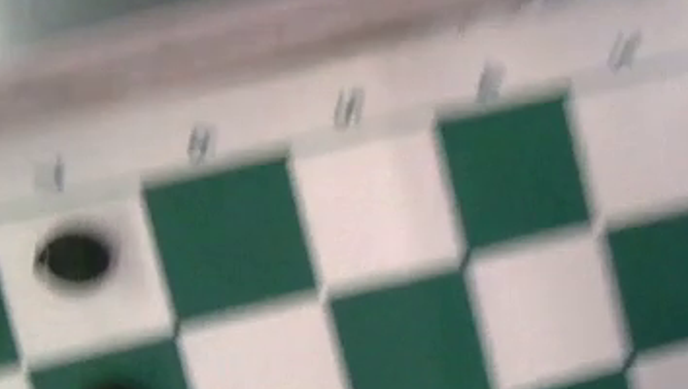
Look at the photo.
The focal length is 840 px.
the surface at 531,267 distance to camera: 8.3 inches.
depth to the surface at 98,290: 8.3 inches.
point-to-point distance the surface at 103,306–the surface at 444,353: 3.3 inches.
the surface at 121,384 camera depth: 8.3 inches.
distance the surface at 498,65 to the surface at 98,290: 4.5 inches.
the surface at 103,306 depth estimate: 8.3 inches.
